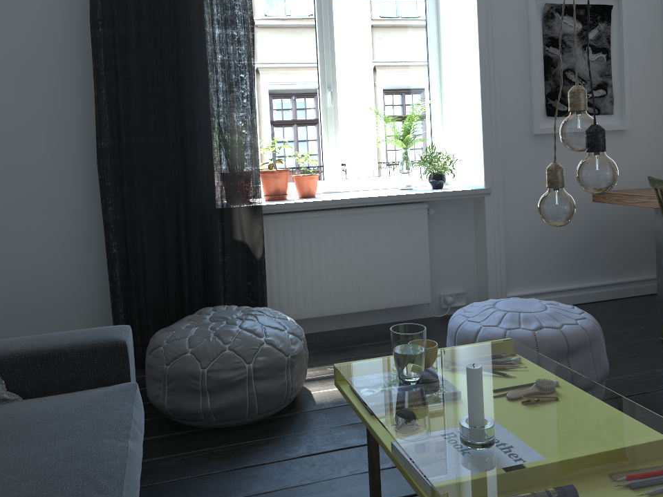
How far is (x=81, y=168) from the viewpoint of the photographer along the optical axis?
301 centimetres

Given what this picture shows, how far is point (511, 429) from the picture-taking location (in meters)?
9.18

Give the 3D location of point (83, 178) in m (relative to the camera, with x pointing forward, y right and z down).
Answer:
(3.02, -1.24, -0.35)

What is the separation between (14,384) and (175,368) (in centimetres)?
61

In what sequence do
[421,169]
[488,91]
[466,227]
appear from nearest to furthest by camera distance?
[488,91] → [466,227] → [421,169]

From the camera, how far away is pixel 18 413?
5.49 feet

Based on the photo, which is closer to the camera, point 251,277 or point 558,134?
point 251,277

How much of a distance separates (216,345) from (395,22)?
2486 mm

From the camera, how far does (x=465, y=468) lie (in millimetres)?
9794

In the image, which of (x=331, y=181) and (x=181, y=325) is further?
(x=331, y=181)

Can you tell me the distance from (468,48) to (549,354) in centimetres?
209

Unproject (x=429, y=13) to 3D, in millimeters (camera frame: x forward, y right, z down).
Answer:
(3864, 649, -1544)

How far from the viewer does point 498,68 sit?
11.6ft

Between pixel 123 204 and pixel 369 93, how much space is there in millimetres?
1732

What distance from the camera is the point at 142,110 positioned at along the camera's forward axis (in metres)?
2.90

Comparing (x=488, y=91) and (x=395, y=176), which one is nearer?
(x=488, y=91)

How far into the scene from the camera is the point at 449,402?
9.58 meters

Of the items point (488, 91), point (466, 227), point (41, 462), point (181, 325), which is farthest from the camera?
point (466, 227)

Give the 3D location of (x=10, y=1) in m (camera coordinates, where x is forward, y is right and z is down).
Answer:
(2.81, -1.55, -1.18)

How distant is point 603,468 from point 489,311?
24.0 ft

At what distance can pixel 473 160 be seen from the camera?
12.1ft

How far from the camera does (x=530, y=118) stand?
3.64 meters

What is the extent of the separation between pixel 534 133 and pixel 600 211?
0.70 metres
